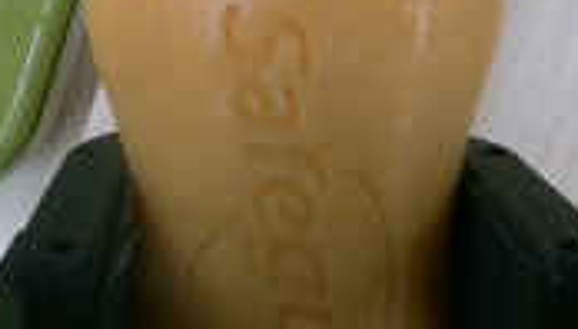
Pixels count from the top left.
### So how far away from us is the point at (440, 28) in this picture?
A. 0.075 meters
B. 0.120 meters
A. 0.075 meters

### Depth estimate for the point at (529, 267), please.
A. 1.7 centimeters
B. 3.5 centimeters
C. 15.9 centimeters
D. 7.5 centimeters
D. 7.5 centimeters

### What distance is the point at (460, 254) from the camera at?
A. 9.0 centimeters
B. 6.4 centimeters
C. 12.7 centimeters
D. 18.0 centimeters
A. 9.0 centimeters

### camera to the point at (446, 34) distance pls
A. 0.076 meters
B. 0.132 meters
A. 0.076 meters

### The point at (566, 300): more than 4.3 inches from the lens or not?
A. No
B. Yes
A. No

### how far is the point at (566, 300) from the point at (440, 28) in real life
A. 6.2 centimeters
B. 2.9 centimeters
B. 2.9 centimeters

